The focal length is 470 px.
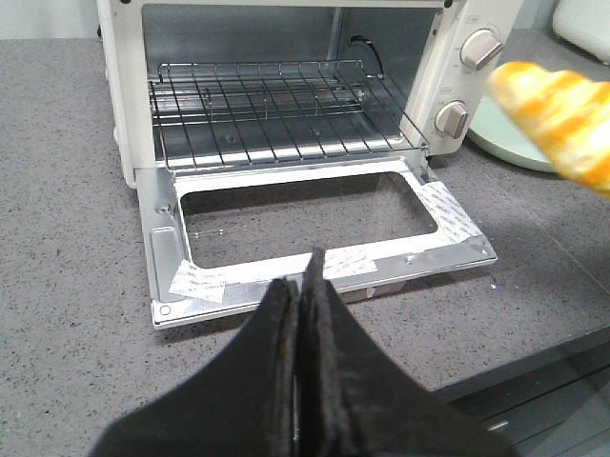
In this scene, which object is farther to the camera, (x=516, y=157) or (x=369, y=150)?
(x=516, y=157)

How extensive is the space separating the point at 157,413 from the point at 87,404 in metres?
0.28

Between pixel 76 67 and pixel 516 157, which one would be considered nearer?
pixel 516 157

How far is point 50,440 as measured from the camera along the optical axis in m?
0.28

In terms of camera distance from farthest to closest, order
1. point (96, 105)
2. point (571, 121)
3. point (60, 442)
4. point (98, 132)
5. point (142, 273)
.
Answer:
point (96, 105) → point (98, 132) → point (142, 273) → point (571, 121) → point (60, 442)

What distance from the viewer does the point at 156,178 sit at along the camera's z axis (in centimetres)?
41.1

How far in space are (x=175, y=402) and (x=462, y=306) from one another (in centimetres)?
37.4

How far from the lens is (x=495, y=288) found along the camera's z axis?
16.61 inches

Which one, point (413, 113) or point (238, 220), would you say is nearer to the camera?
point (238, 220)

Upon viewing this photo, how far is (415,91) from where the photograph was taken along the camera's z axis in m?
0.48

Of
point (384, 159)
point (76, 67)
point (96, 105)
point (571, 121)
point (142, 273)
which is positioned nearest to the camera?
point (571, 121)

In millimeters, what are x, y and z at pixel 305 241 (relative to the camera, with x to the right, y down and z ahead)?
(0, 32, 434)

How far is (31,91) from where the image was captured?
22.15 inches

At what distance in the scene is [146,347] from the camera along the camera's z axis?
33.3 centimetres

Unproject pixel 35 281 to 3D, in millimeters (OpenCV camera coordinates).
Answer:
(-208, 57, 363)

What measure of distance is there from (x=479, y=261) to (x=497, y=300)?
0.140 ft

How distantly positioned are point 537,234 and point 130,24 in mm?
424

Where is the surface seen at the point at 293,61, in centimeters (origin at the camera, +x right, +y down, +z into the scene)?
(-1.7, -19.3, 61.9)

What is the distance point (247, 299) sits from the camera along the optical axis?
33.5 centimetres

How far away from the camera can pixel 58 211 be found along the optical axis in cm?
42.1

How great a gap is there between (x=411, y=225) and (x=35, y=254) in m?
0.33

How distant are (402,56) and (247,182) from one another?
0.22 meters

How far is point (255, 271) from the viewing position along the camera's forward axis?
354 mm
